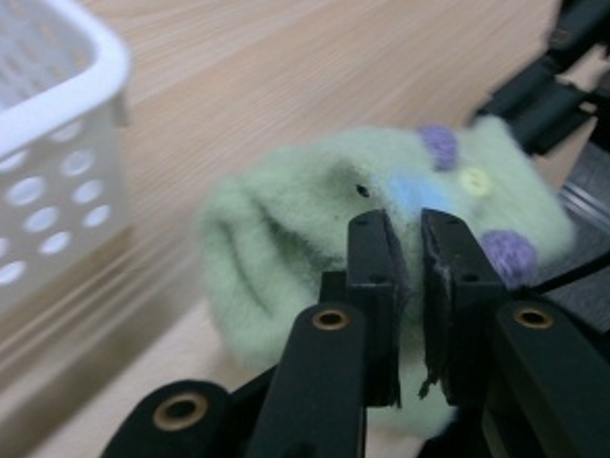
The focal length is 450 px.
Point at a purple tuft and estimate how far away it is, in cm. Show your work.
Position in the image: (509, 249)
Endpoints: (496, 231), (528, 279)
Apparent span = sqrt((528 - 496)^2 + (279 - 231)^2) = 58 px
Real span: about 1.4 cm
Distance = focal length * real span / apparent span = 450 * 1.4 / 58 = 10.9 cm
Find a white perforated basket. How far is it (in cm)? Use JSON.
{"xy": [25, 61], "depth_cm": 14.8}
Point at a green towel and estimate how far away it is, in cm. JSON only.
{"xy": [314, 173], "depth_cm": 11.1}
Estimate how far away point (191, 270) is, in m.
0.175
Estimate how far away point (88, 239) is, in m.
0.156
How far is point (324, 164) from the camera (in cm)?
10.9
